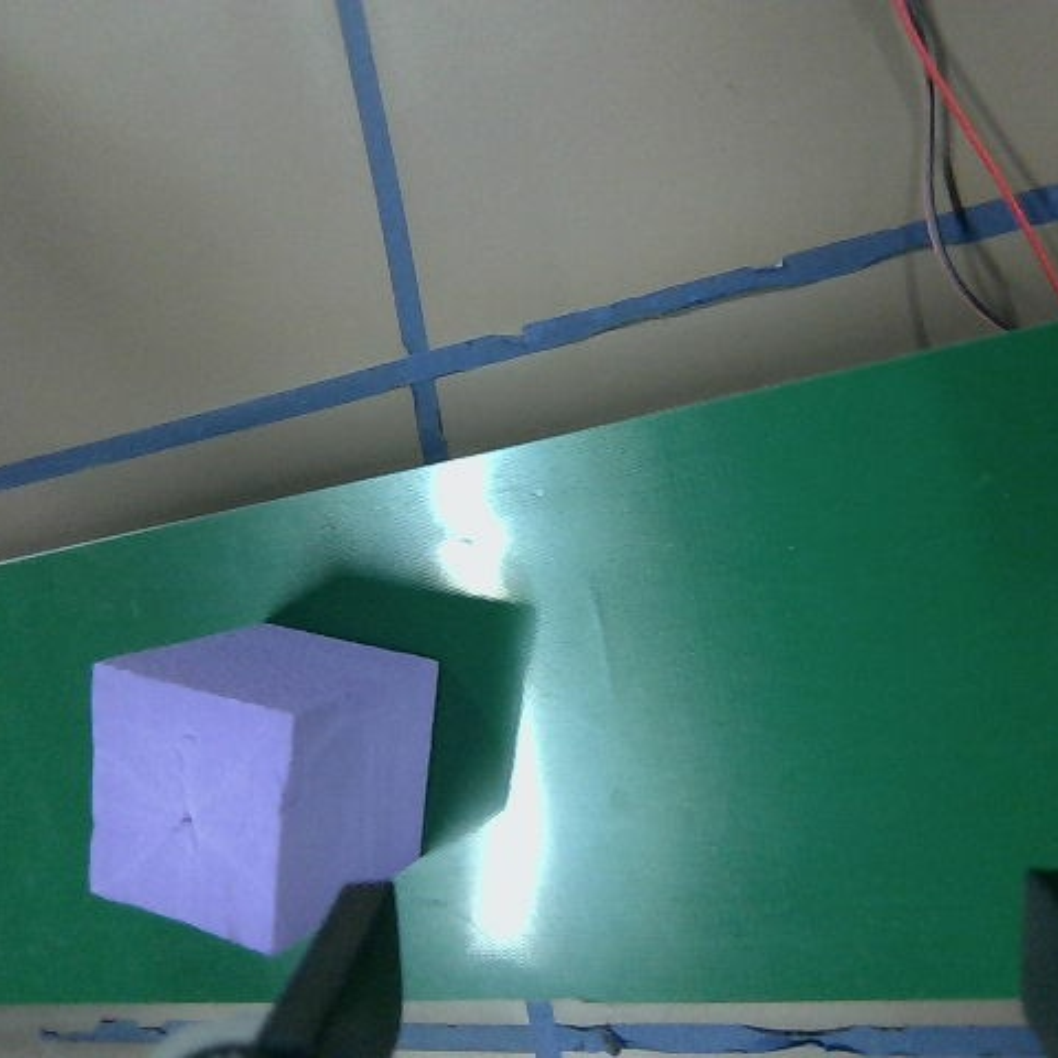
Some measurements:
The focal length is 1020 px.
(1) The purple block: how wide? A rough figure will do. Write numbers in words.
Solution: Eighty-one millimetres.
